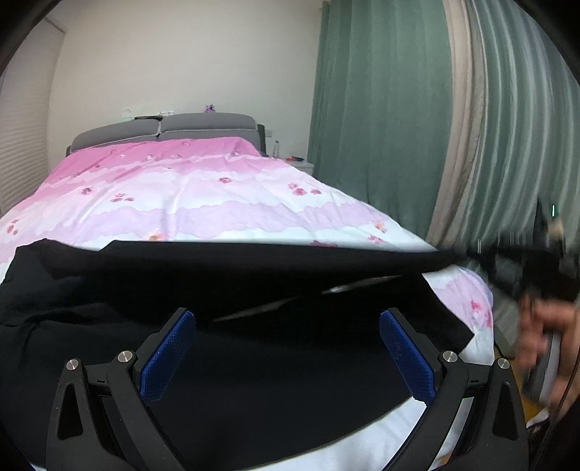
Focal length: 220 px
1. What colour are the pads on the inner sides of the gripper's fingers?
The pads on the gripper's fingers are blue.
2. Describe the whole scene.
A bedroom is seen from a robot's gripper, with a large bed covered in pink and white floral bedding against a pale wall. A black garment is spread across the near part of the bed, and long curtains hang on the right. A hand and part of some dark equipment are visible at the right edge.
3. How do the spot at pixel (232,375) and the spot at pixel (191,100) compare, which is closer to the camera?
The spot at pixel (232,375).
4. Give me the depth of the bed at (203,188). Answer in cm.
65.3 cm.
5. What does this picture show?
It shows a robot gripper above a black piece of clothing laid out on a bed with pink and white floral bedding.
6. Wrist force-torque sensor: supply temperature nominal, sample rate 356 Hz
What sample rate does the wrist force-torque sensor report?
356 Hz
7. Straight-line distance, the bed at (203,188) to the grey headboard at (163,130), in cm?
142.2 cm.
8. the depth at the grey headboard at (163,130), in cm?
150.9 cm.
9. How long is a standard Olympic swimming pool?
A standard Olympic swimming pool is 50 metres long.
